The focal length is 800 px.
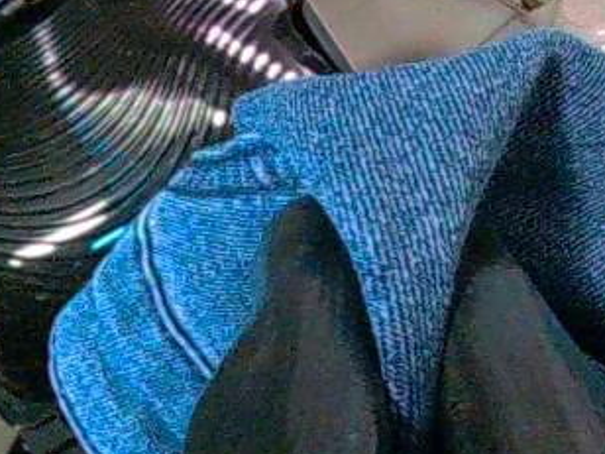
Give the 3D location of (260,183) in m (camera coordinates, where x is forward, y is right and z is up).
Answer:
(0.101, -0.005, 0.006)

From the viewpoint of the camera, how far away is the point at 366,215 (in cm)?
7.4

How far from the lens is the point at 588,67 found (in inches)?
3.90

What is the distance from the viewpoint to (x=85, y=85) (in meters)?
0.720

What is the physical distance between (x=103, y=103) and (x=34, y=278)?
0.174 m

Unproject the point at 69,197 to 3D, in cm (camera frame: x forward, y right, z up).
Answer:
(73.2, -21.4, 2.8)

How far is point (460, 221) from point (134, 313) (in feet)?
0.214

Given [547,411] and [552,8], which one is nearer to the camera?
[547,411]

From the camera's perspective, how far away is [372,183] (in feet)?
0.254

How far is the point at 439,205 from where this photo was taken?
7.4 cm

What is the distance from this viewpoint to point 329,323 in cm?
6.6

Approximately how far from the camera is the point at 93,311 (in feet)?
0.424

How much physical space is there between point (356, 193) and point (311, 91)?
2.4 cm

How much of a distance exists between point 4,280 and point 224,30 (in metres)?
0.309

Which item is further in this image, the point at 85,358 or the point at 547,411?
the point at 85,358

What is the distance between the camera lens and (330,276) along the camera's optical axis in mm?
71

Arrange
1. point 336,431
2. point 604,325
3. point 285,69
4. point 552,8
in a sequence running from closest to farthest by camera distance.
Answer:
point 336,431 < point 604,325 < point 285,69 < point 552,8

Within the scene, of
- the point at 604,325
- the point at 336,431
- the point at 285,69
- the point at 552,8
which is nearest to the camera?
the point at 336,431

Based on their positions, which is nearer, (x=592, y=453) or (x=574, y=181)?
(x=592, y=453)

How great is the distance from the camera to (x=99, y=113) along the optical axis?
72.0 cm

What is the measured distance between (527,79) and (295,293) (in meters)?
0.043

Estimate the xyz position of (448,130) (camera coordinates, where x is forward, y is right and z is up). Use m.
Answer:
(0.083, 0.015, 0.010)
